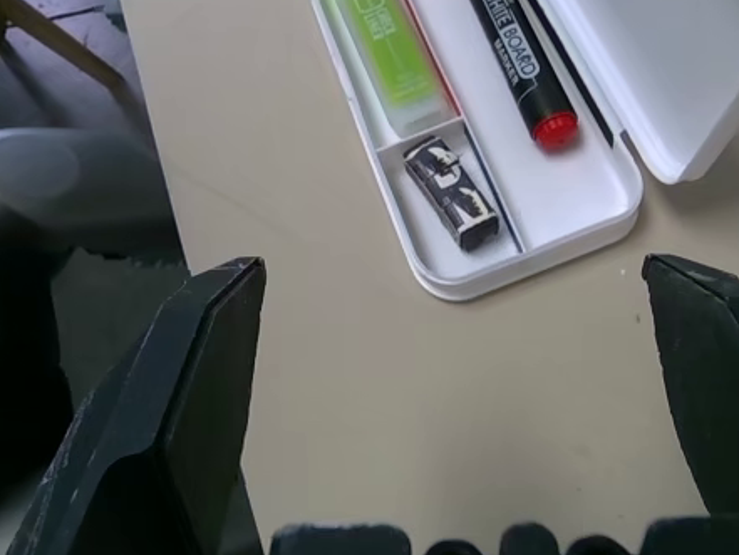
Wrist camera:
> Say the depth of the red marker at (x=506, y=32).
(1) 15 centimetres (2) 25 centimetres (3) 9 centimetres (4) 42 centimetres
(2)
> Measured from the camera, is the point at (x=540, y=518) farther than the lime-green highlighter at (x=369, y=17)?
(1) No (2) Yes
(1)
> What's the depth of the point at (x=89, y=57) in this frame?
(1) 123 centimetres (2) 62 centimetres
(1)
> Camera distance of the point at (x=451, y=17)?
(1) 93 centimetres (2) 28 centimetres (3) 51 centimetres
(2)
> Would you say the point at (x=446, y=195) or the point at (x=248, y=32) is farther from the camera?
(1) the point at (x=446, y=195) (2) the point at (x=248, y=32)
(2)
